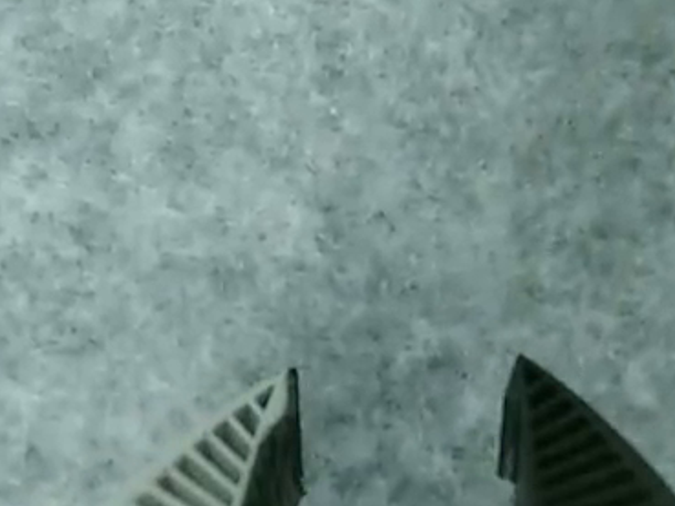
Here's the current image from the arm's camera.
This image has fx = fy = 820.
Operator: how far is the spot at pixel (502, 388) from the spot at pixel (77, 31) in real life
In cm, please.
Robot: 8.9
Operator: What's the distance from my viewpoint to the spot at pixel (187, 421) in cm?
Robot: 13.1
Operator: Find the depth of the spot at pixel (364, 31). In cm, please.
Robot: 13.5
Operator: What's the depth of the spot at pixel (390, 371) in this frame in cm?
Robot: 13.6
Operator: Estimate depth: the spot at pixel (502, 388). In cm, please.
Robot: 13.9
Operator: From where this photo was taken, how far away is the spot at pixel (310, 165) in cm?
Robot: 13.4
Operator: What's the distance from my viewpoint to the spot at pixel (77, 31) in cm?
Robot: 13.1
